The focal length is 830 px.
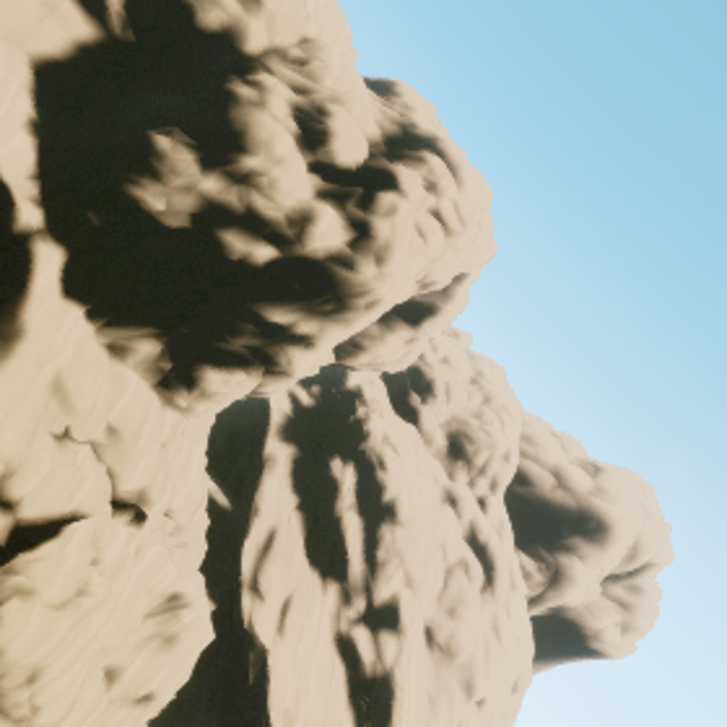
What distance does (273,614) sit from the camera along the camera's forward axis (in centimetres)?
4409

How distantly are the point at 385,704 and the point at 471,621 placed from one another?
28.6 ft

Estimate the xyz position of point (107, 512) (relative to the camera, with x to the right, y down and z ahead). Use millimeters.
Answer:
(-8574, 4841, 27362)

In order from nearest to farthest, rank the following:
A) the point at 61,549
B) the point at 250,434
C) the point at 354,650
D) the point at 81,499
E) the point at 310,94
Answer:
the point at 61,549 → the point at 81,499 → the point at 310,94 → the point at 354,650 → the point at 250,434

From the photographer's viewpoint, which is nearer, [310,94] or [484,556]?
[310,94]

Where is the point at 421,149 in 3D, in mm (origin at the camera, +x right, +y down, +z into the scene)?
(2372, -9395, 35852)

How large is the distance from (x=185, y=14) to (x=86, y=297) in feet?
43.4

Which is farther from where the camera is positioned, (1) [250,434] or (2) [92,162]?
(1) [250,434]

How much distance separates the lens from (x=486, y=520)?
198ft

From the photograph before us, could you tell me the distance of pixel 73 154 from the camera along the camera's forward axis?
27519 mm

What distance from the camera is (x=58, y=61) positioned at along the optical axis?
29.0 m

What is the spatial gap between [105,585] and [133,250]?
11.3 meters

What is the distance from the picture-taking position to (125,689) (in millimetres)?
34933

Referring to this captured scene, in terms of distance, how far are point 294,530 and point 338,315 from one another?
750 inches

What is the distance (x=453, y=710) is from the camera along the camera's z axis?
50.5 meters

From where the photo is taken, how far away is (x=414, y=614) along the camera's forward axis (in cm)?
5088

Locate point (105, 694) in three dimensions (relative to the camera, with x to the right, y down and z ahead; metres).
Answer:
(-10.62, 13.16, 34.28)

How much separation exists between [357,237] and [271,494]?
20.6 metres

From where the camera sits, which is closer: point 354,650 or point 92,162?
point 92,162

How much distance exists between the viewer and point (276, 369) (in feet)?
108

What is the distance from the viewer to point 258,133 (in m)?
30.1

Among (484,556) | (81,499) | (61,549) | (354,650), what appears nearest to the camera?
(61,549)

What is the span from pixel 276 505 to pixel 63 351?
2302cm
